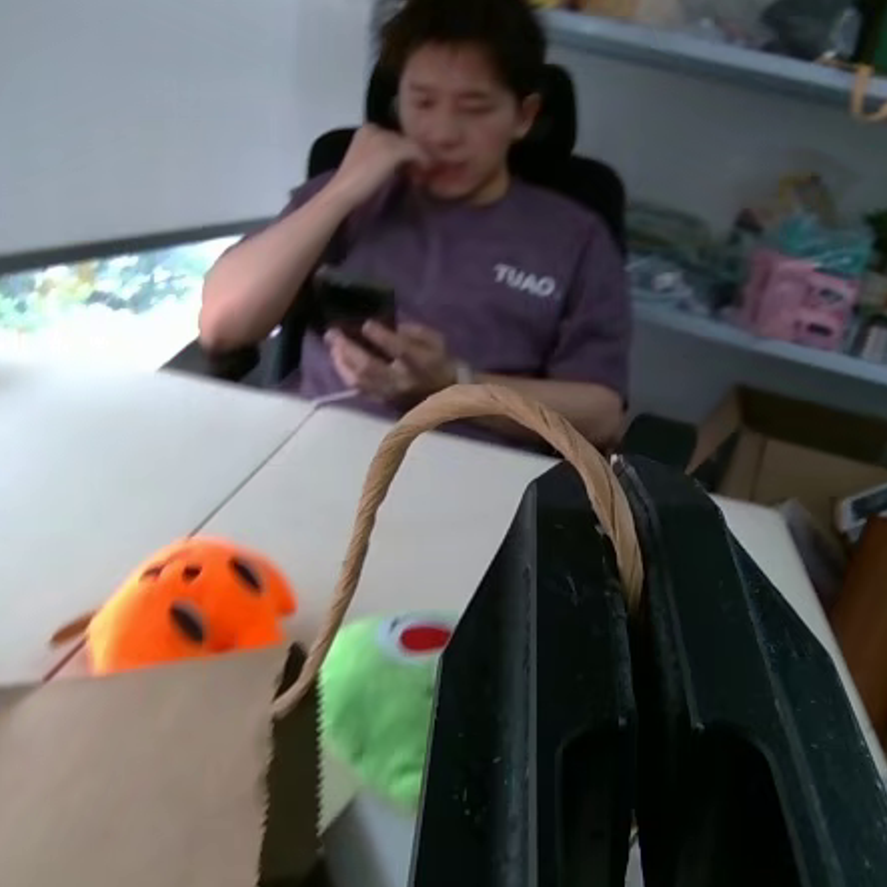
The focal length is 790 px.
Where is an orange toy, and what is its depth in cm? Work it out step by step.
Pixel: (209, 597)
Endpoints: (92, 615), (287, 582)
Size in the image = √((287 - 92)² + (615 - 582)²) = 198 px
Physical size ≈ 8.6 cm
Depth = focal length · physical size / size in the image = 790 · 8.6 / 198 = 34.3 cm
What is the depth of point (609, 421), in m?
1.03
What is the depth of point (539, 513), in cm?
7.6
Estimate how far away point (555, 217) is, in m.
1.04
